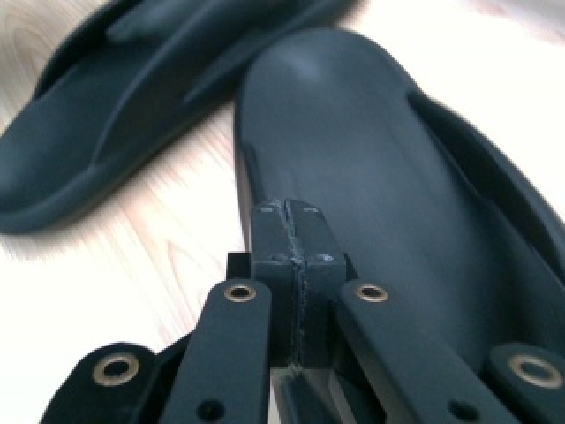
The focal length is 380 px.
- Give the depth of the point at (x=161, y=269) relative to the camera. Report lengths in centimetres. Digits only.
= 19.3
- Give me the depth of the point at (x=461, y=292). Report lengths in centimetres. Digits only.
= 14.0
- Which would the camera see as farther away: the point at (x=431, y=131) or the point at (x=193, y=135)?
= point at (x=193, y=135)
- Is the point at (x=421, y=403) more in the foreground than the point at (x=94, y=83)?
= Yes.
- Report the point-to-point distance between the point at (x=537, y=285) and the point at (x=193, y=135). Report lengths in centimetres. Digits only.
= 18.0
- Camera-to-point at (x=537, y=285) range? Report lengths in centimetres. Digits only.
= 12.7
